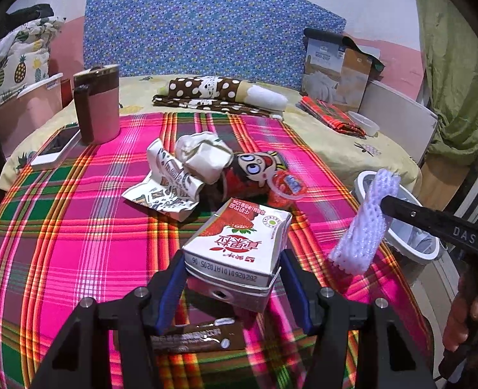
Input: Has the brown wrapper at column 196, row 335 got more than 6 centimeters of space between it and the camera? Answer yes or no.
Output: yes
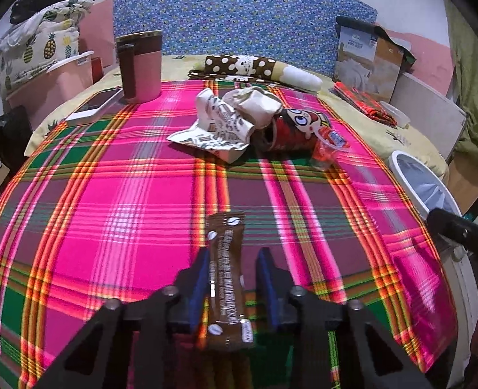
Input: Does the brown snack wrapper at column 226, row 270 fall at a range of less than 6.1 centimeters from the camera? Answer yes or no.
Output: no
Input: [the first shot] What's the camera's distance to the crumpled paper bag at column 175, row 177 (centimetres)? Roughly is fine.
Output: 19 centimeters
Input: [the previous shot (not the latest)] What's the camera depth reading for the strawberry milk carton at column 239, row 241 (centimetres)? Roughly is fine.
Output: 11 centimeters
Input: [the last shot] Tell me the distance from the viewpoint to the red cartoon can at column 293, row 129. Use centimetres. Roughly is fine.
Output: 19 centimeters
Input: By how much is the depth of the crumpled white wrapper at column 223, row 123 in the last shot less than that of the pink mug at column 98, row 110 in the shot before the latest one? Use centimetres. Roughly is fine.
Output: 4 centimeters
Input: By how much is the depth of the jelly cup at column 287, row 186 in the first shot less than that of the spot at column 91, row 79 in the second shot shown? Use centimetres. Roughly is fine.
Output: 57 centimeters
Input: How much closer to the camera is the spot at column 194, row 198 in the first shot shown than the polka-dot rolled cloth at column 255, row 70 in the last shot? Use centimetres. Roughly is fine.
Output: 45 centimeters
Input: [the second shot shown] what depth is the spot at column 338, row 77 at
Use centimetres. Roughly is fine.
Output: 114 centimeters
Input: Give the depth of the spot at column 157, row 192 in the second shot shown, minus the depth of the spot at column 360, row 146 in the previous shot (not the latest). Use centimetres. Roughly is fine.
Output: -58 centimeters
